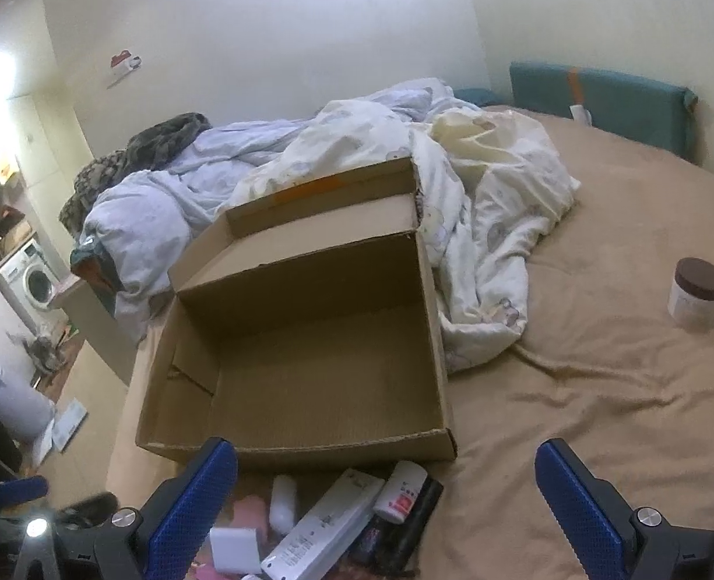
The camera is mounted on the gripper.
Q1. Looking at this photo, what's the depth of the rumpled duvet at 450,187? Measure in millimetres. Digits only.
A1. 474

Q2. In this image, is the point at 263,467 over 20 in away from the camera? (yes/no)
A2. no

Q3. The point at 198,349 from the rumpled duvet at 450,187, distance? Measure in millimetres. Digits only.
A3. 389

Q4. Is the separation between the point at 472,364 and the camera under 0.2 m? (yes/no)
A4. no

